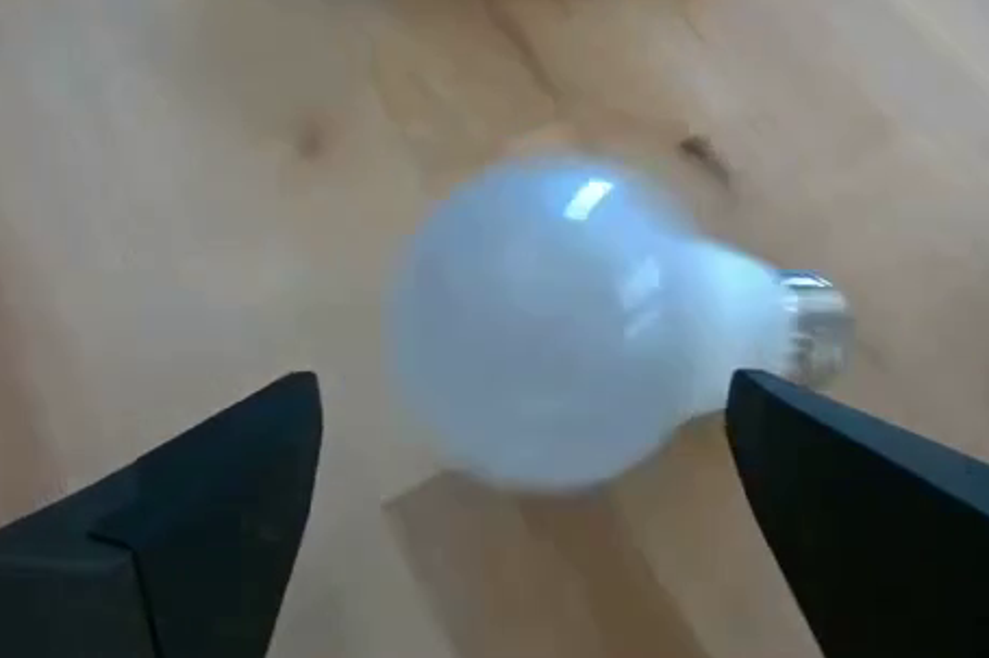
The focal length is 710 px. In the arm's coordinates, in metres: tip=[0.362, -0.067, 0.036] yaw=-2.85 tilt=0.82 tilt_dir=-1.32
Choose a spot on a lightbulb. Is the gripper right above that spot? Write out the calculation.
Lightbulb: at (570, 357)
Going straight down, the gripper lands at: (517, 434)
Error right in the picture: about 0.010 m
Error up in the picture: about 0.013 m
Picture right, in the arm's axes = (cos(yaw), sin(yaw)) = (cos(-2.85), sin(-2.85)) = (-0.958, -0.287)
Picture up, in the arm's axes = (-sin(yaw), cos(yaw)) = (0.287, -0.958)
Move = error right * picture right + error up * picture up = 0.010 * (-0.958, -0.287) + 0.013 * (0.287, -0.958) = (-0.006, -0.015) m
New position = tip + move = (0.362, -0.067) + (-0.006, -0.015) = (0.356, -0.082) m
Length of the move = sqrt((-0.006)^2 + (-0.015)^2) = 0.016 m
Lined up (within 0.02 m)? 0.016 < 0.02, so yes
